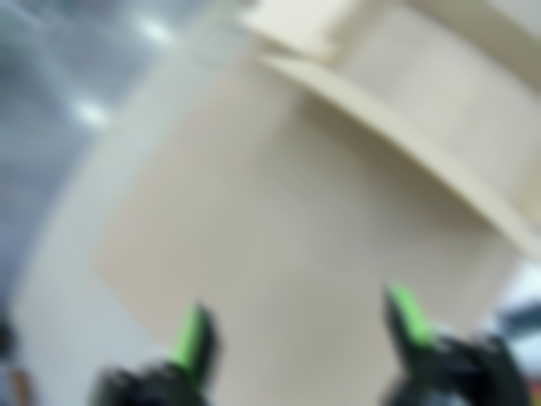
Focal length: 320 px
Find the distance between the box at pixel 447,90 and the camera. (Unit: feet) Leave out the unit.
1.4
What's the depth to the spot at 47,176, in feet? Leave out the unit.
5.8
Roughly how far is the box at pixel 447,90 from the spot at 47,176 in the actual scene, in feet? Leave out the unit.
7.2
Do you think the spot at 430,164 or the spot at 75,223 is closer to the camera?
spot at 430,164
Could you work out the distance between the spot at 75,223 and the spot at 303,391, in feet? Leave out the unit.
5.6
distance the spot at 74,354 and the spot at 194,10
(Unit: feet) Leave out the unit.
7.2
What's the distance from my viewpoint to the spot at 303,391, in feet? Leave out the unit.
1.4
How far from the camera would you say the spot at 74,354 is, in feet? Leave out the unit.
5.0
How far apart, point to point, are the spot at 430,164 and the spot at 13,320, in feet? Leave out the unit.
8.7
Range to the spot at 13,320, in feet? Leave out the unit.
5.6
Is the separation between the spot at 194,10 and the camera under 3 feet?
nope
